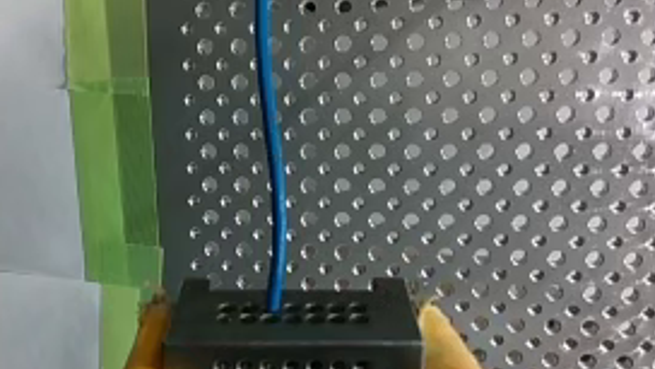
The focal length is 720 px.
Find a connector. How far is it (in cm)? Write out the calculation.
Location: (292, 341)
Opposite edges: (164, 342), (420, 342)
Span in pixels = 420 - 164 = 256 px
Actual span ≈ 4.1 cm
Depth = focal length · actual span / span in pixels = 720 · 4.1 / 256 = 11.5 cm
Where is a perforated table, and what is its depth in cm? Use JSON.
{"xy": [612, 223], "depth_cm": 40.0}
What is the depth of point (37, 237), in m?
0.461
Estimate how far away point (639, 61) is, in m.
0.382
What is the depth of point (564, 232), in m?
0.406
